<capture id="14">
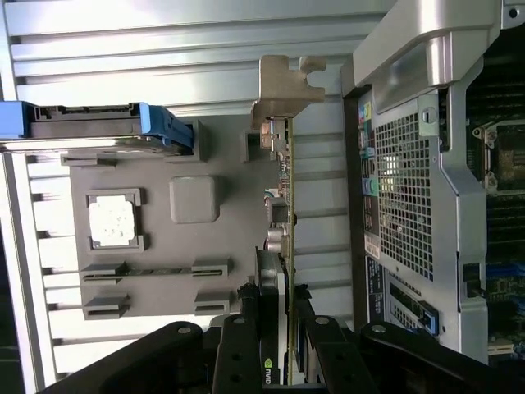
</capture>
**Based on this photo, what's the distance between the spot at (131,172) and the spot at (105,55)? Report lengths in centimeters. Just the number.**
12.3

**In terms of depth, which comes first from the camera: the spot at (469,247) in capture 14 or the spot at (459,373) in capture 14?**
spot at (459,373) in capture 14

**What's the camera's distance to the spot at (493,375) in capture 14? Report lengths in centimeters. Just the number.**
7.8

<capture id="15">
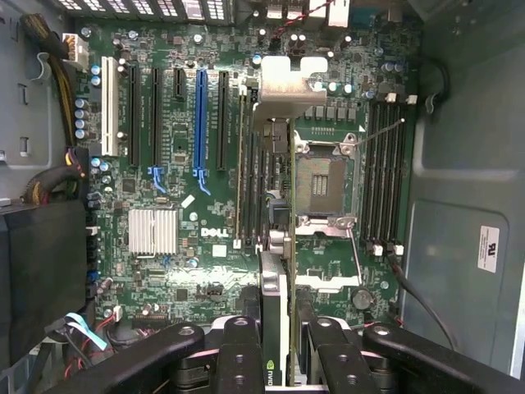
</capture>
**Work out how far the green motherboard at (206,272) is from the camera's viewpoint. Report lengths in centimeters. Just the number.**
31.8

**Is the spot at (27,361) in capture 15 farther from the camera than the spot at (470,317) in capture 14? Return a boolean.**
true

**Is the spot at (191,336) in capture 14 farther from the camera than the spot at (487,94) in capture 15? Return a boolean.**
false

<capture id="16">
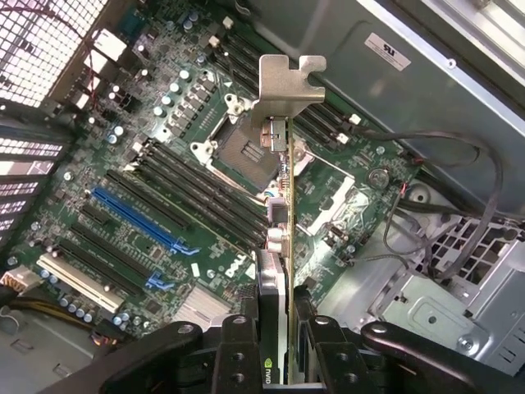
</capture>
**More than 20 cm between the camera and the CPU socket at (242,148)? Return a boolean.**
true

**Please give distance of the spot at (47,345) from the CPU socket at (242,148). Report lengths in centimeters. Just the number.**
24.4

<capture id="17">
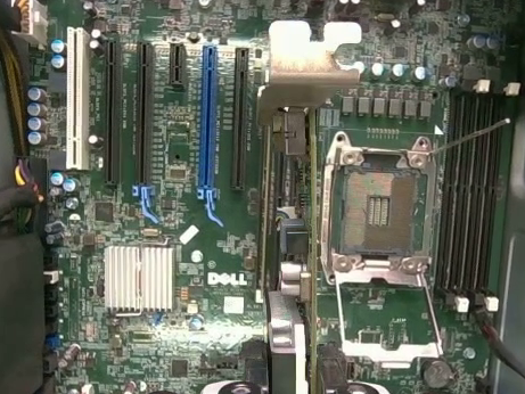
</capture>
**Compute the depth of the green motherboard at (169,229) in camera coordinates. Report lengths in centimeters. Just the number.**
29.9

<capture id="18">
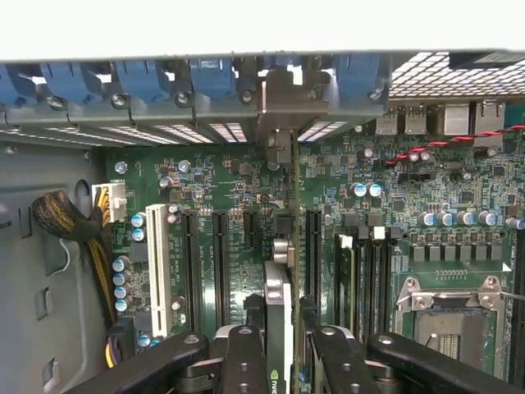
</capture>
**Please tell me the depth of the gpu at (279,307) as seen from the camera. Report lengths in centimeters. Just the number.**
14.0

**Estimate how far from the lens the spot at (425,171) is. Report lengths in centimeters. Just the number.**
21.3

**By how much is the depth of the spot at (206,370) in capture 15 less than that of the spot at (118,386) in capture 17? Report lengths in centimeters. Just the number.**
20.3

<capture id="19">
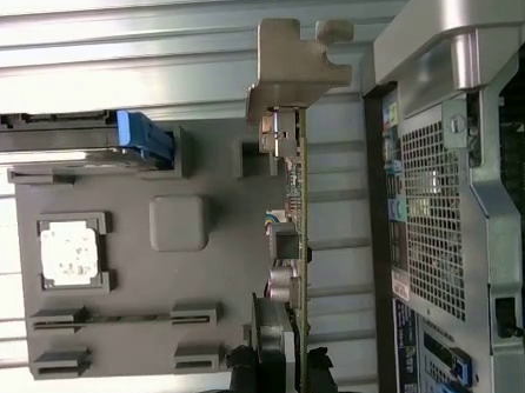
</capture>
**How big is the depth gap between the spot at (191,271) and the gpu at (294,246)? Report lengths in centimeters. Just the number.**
21.8

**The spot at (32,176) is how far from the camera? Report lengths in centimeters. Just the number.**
33.6

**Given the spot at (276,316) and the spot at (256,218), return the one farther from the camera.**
spot at (256,218)

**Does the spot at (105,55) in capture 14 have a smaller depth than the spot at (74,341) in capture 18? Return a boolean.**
false

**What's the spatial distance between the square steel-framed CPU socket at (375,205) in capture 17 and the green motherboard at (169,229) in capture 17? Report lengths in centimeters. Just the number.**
13.9

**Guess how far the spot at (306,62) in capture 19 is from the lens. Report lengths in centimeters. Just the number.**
13.2

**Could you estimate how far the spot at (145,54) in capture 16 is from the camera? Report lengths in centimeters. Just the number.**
29.5

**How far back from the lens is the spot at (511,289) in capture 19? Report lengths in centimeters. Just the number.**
21.8

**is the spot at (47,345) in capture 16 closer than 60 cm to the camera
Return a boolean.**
true

